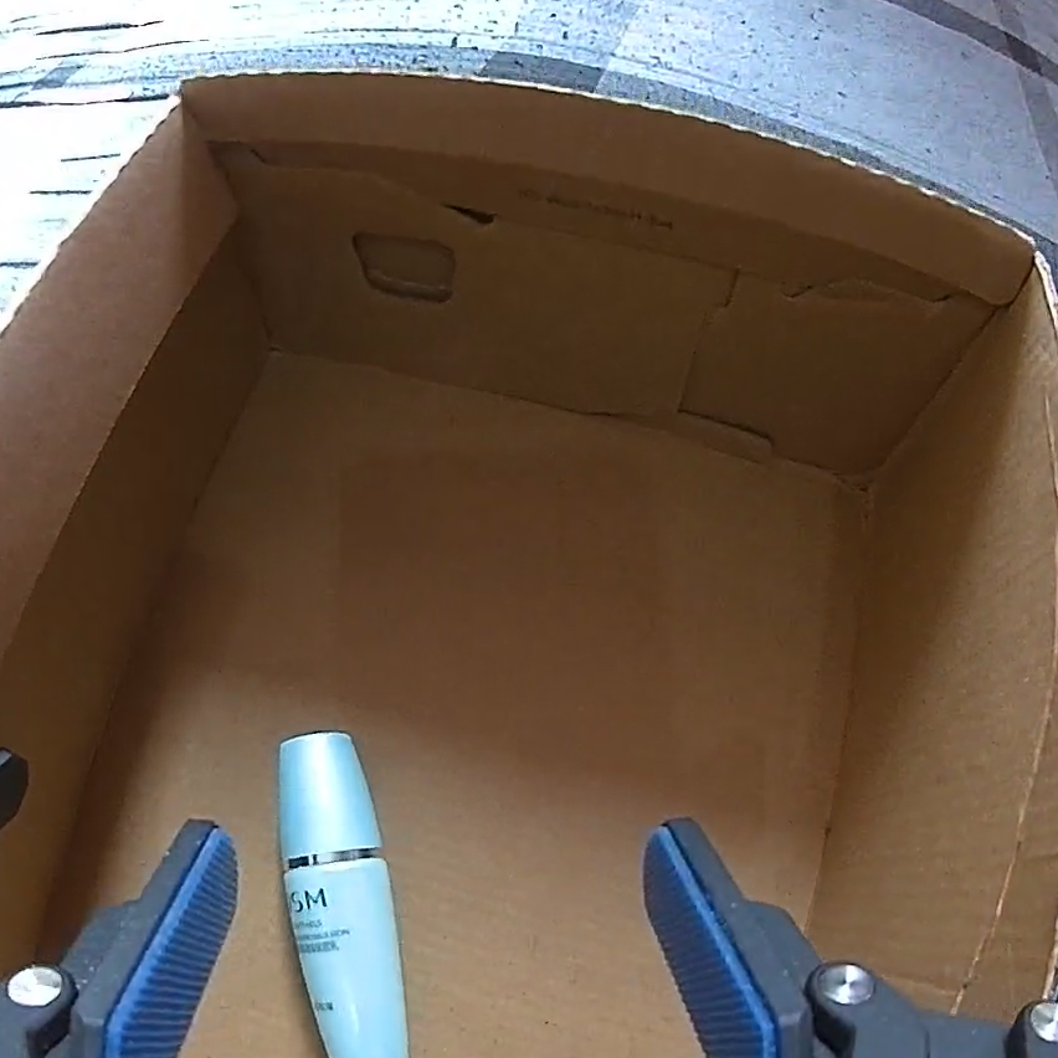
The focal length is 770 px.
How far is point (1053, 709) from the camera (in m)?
0.101
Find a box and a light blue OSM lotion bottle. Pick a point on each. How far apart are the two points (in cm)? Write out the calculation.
Box: at (620, 465), depth ≈ 23.0 cm
Light blue OSM lotion bottle: at (330, 846), depth ≈ 17.7 cm
Difference across the image ≈ 13.2 cm
Depth difference = 23.0 - 17.7 = 5.3 cm
Total distance = √(difference across the image² + depth difference²) = √(13.2² + 5.3²) = 14.2 cm
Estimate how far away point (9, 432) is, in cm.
13.6
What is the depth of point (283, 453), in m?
0.239
